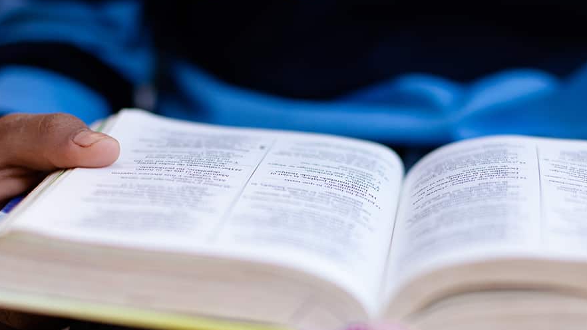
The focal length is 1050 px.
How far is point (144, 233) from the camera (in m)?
0.34
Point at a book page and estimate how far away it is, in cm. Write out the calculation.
Position in the image: (235, 199)
Opposite edges: (18, 215), (394, 212)
Size in pixels = √((394 - 18)² + (215 - 212)²) = 376 px
Real size ≈ 13.0 cm
Distance = focal length × real size / size in pixels = 1050 × 13.0 / 376 = 36.3 cm
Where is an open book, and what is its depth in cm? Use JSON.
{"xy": [402, 263], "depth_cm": 34.2}
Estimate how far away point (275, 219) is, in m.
0.35
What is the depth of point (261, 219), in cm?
34.6
